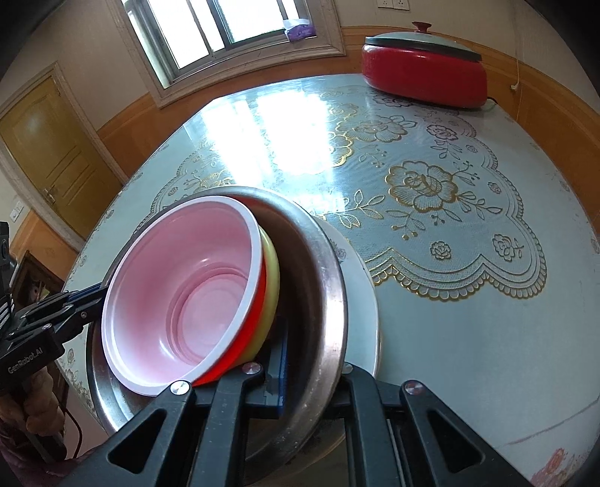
The yellow bowl seen at x=271, y=277 sits 0.098 m from the camera.
In this image, the depth of the pink bowl seen at x=180, y=292 is roughly 0.147 m.
Out of the spot at x=425, y=190 and the spot at x=277, y=369, closest to the camera is the spot at x=277, y=369.
Between the pink bowl seen at x=180, y=292 and the yellow bowl seen at x=271, y=277, the distance is 0.087 m.
The distance of the spot at x=281, y=136 from the spot at x=425, y=190 is about 0.251 m.
Looking at the spot at x=396, y=361 and the spot at x=281, y=136, the camera sits closer to the spot at x=396, y=361.
The spot at x=152, y=133 and the spot at x=420, y=256 differ in depth, and the closer of them is the spot at x=420, y=256.
The range from the camera to the spot at x=447, y=188 is 0.210 m.
